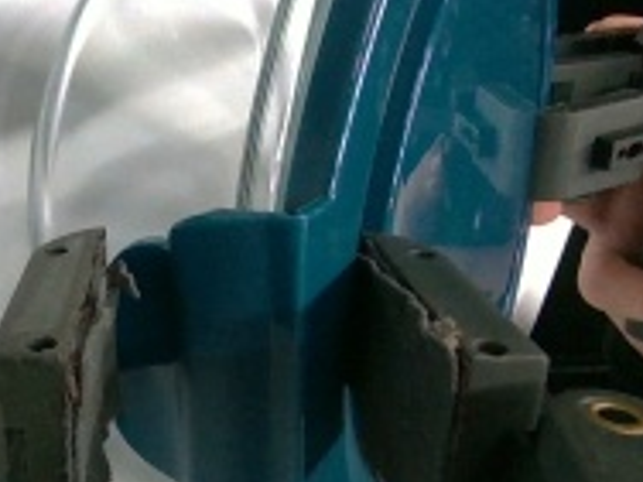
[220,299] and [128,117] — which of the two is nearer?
[220,299]

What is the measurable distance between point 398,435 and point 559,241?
0.41 metres

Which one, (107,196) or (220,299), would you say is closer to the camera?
(220,299)

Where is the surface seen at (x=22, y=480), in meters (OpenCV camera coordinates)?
(-0.030, 0.024, 0.070)

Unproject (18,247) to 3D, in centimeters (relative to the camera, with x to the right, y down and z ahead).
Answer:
(-7.2, 0.1, 16.7)

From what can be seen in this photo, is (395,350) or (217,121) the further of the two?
(217,121)

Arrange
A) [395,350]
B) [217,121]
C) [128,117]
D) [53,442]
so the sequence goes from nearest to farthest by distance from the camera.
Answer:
1. [53,442]
2. [395,350]
3. [128,117]
4. [217,121]

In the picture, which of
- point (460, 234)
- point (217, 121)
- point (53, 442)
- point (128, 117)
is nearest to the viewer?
point (53, 442)

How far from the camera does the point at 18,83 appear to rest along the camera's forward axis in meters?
0.19

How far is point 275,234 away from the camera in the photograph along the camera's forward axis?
91mm

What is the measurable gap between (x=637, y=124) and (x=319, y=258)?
150mm

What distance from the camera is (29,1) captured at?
0.667 feet

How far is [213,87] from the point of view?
0.25m

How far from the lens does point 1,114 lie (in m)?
0.18

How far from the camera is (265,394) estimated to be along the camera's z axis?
0.10 m

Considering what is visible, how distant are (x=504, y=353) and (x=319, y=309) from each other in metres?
0.03

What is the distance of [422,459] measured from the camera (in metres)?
0.08

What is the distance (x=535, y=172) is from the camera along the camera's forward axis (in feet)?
0.68

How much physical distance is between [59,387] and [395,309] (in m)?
0.04

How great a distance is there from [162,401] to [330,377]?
3.1 cm

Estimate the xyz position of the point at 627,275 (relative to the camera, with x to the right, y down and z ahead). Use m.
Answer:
(0.105, 0.013, 0.289)

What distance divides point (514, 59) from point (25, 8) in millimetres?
130

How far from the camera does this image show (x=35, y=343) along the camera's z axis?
0.07 meters
